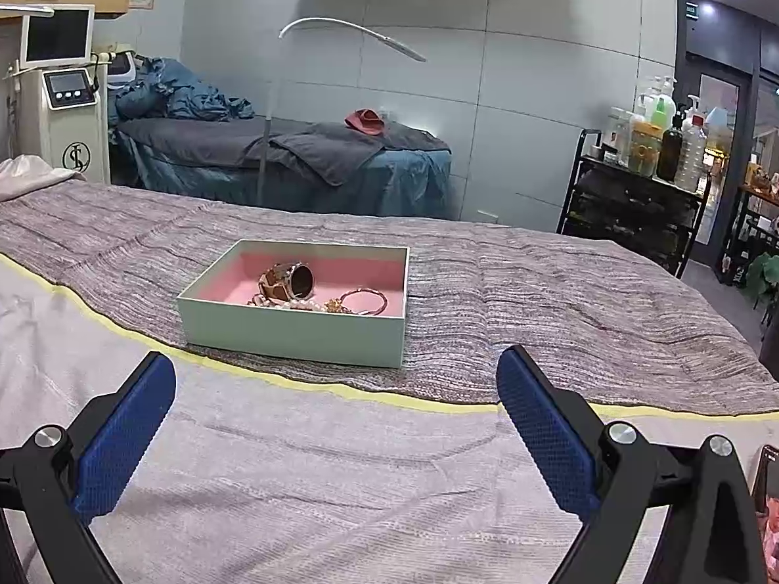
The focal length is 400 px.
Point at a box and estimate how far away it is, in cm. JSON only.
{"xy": [215, 314], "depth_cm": 33.2}
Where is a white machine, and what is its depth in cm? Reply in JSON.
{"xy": [58, 100], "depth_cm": 123.3}
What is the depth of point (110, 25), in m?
2.222
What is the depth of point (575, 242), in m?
0.543
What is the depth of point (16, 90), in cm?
116.0
